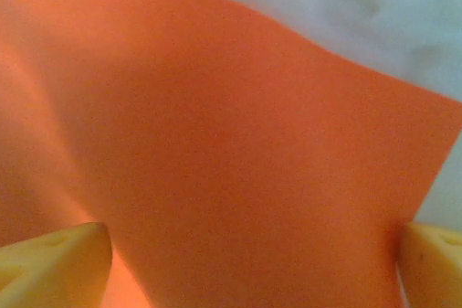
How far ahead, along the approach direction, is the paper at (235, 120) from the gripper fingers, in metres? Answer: 0.016 m
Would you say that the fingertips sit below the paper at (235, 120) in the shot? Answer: Yes
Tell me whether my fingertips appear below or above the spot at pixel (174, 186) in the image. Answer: Below
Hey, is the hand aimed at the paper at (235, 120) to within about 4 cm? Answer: Yes
